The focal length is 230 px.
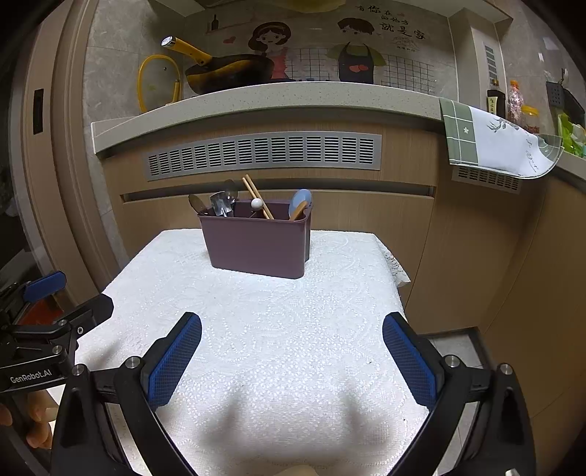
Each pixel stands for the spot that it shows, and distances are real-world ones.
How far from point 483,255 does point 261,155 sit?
692 millimetres

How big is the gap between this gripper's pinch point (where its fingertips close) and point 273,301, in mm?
207

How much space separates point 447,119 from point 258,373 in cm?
56.1

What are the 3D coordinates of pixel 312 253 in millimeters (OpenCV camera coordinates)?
(40, 10, 441)

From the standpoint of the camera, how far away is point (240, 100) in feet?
1.25

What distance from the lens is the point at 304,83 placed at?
0.35m

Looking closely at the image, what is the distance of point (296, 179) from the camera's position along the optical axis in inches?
19.30

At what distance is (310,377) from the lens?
0.22m

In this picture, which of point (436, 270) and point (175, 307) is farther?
point (436, 270)

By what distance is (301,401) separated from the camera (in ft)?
0.63

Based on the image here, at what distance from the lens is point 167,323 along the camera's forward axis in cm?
28.5

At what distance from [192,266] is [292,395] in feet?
1.03

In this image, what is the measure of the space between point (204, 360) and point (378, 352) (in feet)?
0.69

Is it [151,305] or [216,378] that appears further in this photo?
[151,305]

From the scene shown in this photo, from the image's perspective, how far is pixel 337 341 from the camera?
10.22 inches

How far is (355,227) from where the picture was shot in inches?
20.49

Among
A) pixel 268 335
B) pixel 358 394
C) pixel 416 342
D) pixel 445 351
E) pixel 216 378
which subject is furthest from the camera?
pixel 445 351

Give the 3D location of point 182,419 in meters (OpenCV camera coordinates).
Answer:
(-0.114, 0.180, 0.163)

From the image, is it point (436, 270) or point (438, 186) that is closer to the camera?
point (438, 186)

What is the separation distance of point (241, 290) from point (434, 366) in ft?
1.05

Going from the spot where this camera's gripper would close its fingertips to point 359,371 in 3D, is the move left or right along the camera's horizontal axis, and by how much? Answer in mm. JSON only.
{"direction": "right", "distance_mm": 75}

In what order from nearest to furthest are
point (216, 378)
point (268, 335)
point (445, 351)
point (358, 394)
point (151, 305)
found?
point (358, 394) < point (216, 378) < point (268, 335) < point (151, 305) < point (445, 351)

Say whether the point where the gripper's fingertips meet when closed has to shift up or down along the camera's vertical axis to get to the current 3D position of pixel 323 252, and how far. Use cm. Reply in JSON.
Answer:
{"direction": "up", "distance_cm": 2.9}

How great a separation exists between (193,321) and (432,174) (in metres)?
0.54

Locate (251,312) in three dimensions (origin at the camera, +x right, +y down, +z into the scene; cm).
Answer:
(-5.7, 9.2, 31.1)

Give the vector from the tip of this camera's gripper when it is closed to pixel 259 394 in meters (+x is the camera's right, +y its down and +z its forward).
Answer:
(-0.035, 0.119, 0.072)

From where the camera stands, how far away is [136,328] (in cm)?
26.9
